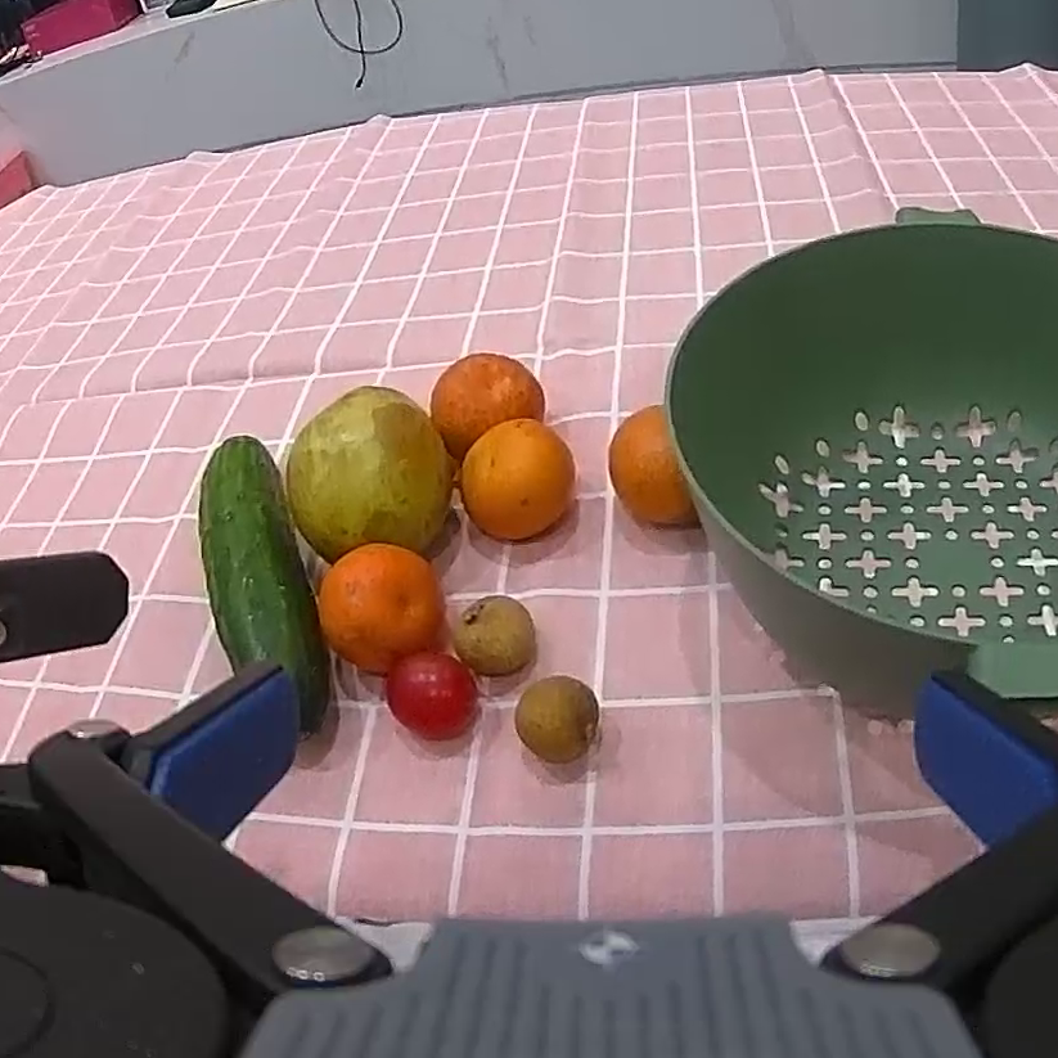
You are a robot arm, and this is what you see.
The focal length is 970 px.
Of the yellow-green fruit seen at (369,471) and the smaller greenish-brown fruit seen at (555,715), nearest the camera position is the smaller greenish-brown fruit.
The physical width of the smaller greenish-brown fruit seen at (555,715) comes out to 2.5cm.
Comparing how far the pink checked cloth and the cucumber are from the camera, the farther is the pink checked cloth.
